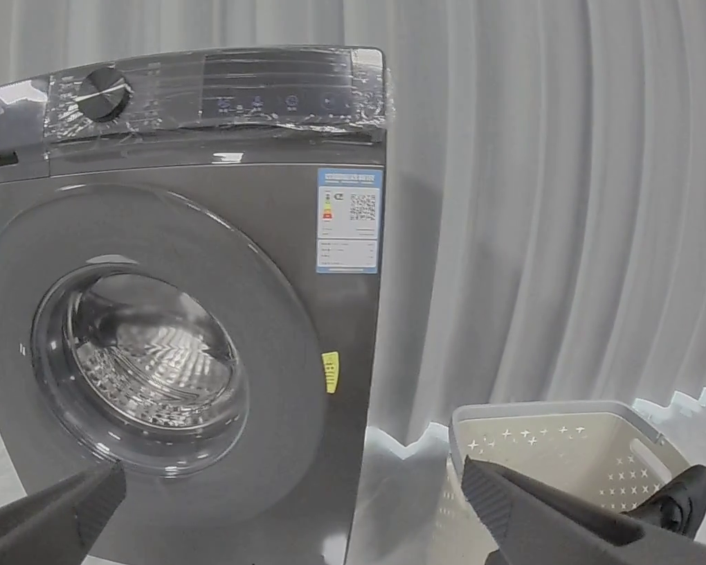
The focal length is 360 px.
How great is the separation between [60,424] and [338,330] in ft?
1.43

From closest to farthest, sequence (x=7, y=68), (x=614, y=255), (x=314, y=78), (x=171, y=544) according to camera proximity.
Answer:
(x=314, y=78), (x=171, y=544), (x=7, y=68), (x=614, y=255)

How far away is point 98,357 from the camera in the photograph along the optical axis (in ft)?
1.53

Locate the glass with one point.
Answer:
(147, 368)

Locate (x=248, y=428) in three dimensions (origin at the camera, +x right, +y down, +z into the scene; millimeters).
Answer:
(-129, 188, 425)

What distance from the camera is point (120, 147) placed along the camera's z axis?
31.5cm

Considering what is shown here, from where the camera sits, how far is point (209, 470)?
44.3cm

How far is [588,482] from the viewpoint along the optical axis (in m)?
0.63

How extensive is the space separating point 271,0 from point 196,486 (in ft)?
3.15

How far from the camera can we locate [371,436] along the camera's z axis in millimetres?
1010

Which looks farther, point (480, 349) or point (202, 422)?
point (480, 349)

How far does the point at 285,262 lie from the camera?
38.1 cm

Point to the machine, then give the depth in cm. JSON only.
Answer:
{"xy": [293, 483], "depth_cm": 42.0}

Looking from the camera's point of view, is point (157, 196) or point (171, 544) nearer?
point (157, 196)

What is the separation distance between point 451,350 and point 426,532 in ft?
1.54

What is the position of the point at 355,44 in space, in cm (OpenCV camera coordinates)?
(2.1, -50.1, 68.5)

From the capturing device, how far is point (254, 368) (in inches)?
15.65

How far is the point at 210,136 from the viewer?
328 millimetres

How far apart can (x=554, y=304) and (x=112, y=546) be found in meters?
1.17
